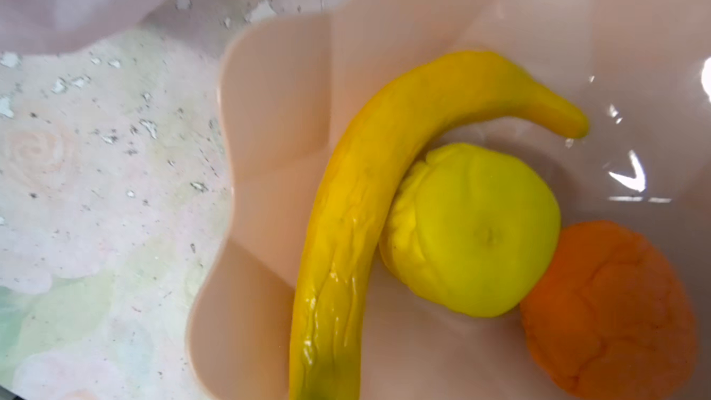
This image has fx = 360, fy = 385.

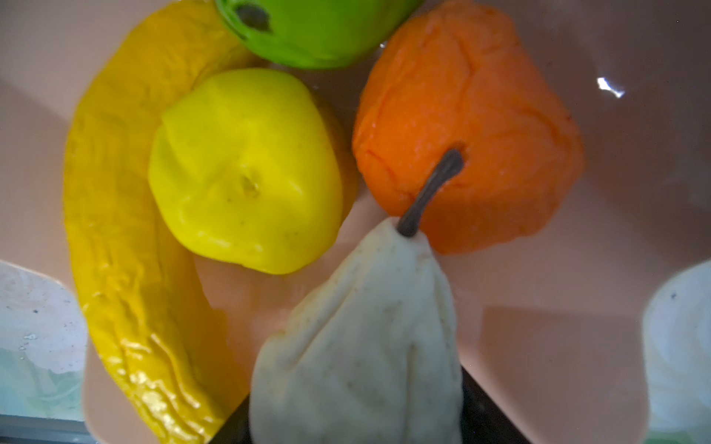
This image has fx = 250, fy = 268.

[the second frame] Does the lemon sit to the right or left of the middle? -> Left.
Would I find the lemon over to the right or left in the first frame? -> Right.
